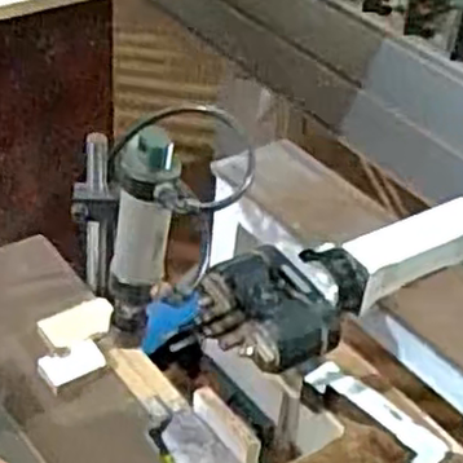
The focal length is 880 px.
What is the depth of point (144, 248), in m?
0.752
